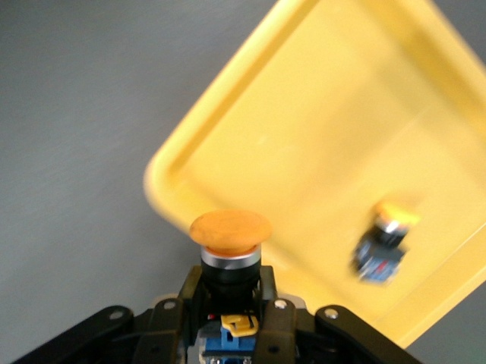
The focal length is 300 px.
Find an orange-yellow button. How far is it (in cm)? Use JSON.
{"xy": [230, 233], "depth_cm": 13.8}
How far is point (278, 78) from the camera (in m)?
0.258
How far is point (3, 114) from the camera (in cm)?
25.2
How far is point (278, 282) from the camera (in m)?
0.280
